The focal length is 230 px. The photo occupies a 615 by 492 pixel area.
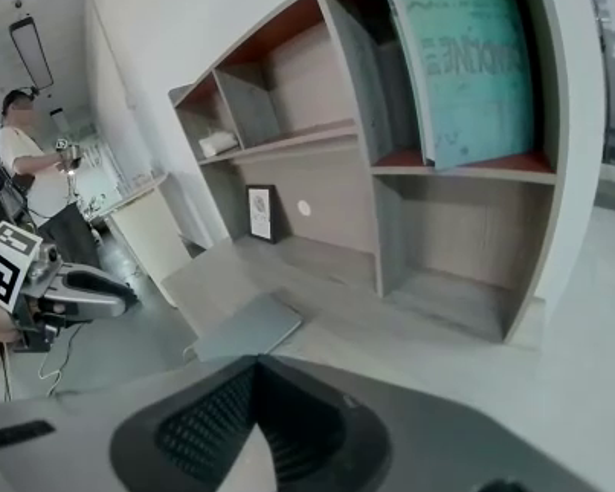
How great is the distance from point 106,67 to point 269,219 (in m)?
2.120

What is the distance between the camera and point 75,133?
9.376 ft

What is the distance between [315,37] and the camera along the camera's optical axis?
37.8 cm

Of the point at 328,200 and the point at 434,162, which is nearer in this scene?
the point at 434,162

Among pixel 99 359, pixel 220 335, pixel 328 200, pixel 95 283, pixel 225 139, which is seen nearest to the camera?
pixel 95 283

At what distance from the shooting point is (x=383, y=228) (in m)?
0.422

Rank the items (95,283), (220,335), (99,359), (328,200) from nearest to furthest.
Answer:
(95,283) → (220,335) → (328,200) → (99,359)

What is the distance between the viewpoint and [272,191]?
745 millimetres

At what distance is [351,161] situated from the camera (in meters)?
0.514

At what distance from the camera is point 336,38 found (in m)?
0.255

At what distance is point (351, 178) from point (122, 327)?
67.38 inches

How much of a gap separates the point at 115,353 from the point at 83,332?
2.031 feet

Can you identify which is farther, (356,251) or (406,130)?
(356,251)

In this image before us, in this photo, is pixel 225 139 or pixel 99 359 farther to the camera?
pixel 99 359

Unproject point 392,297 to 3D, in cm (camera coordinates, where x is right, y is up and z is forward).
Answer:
(18.5, -10.8, 48.9)

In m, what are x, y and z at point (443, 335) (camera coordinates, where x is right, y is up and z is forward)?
(0.247, -0.156, 0.383)

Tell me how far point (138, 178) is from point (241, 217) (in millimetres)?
1189

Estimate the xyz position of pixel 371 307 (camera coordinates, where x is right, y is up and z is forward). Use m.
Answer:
(0.136, -0.128, 0.479)

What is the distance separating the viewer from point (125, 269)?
2.081 meters

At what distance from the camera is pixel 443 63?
0.681 feet

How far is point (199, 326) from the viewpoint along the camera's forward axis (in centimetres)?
52.3

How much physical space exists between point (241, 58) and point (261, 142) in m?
0.207

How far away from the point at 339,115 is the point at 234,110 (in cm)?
24.2
